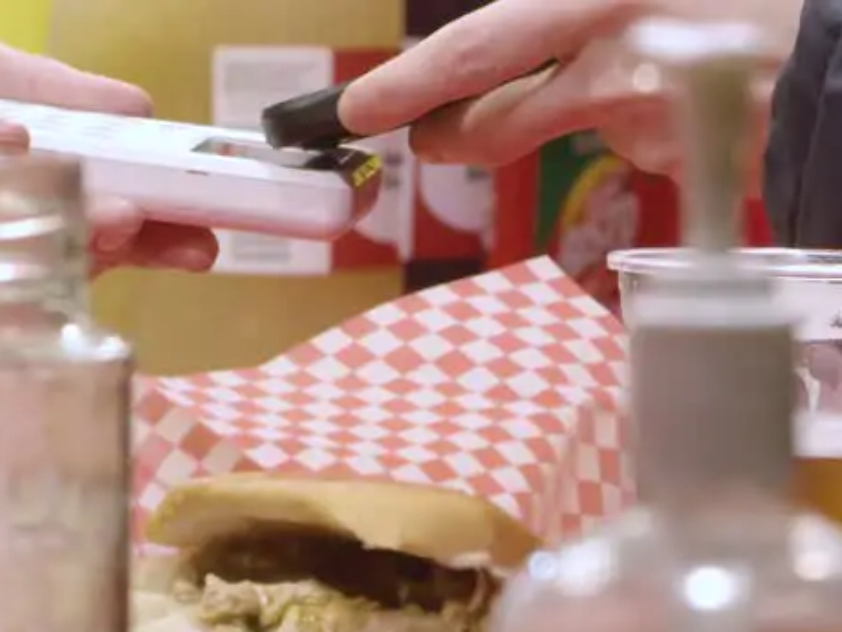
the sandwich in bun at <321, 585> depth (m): 1.4
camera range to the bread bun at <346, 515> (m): 1.4
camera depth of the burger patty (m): 1.4
